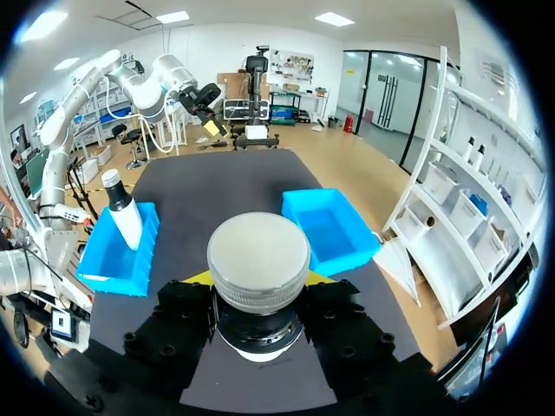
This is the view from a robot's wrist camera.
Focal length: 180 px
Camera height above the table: 34.6cm.
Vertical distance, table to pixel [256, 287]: 27.4cm.
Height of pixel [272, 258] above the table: 27.6cm.
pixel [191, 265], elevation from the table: 0.0cm.
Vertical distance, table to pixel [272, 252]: 27.6cm.
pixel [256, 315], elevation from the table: 24.9cm.
